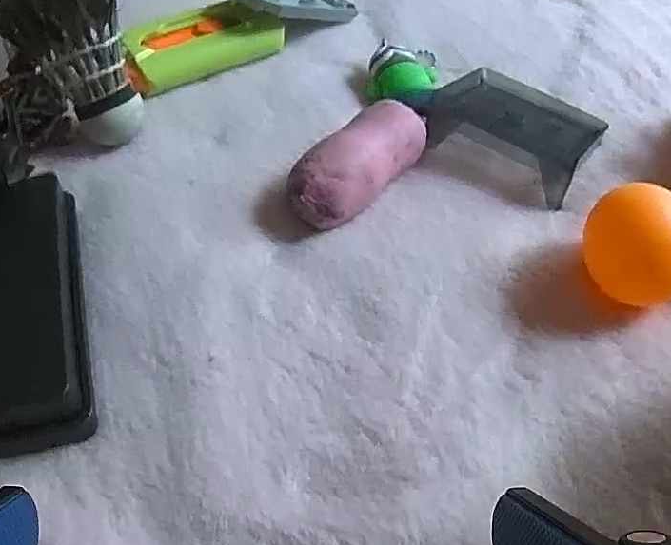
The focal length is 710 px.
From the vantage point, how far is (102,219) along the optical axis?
248mm

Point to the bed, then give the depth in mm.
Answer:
(298, 394), 205 mm

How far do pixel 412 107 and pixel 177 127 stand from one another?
0.312 feet

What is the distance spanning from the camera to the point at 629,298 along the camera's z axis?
21.7 centimetres

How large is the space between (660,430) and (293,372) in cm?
11.4

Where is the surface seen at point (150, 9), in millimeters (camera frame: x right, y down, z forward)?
(-93, -138, 344)

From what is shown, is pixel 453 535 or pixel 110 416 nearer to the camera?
pixel 453 535

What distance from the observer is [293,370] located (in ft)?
0.690

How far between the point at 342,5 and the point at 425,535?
0.839 feet

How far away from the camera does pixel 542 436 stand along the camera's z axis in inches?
7.78

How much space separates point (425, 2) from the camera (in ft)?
1.126

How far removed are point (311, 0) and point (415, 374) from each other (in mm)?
194

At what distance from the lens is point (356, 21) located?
33.4 centimetres

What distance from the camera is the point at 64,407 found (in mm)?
180

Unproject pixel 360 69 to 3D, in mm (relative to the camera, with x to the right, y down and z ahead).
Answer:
(12, -90, 308)

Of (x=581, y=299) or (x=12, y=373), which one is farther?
(x=581, y=299)

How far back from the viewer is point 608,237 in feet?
0.704

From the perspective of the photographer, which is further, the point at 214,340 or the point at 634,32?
the point at 634,32
